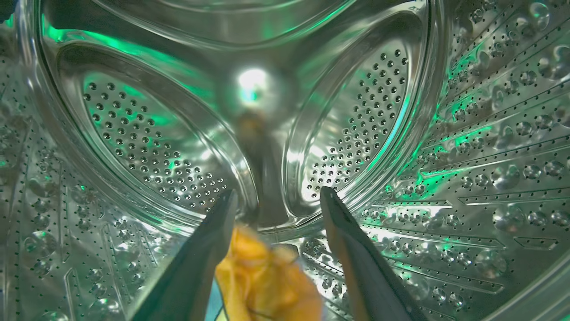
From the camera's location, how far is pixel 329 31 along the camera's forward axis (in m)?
0.256

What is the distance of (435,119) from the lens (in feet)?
0.945

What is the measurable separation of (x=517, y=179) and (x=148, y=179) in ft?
1.455

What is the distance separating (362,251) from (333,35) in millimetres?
261

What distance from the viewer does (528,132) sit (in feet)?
0.614

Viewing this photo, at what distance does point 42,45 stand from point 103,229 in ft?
0.719

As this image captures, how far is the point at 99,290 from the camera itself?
21.9 cm

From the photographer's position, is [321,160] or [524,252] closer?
[524,252]

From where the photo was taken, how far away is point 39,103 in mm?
243

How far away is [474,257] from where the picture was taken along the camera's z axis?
21.2 cm

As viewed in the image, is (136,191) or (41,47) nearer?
(41,47)

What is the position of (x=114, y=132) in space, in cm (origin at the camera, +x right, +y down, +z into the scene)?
(-22.8, -3.4, 29.3)

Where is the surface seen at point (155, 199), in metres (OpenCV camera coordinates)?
(-0.199, 0.066, 0.342)

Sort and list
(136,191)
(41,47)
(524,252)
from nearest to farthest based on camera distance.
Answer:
1. (524,252)
2. (41,47)
3. (136,191)

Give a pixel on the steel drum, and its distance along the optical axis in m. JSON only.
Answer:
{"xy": [468, 178], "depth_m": 0.241}

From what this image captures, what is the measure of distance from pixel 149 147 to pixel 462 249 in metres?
0.407

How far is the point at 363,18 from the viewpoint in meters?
0.254

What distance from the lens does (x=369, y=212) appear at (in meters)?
0.355
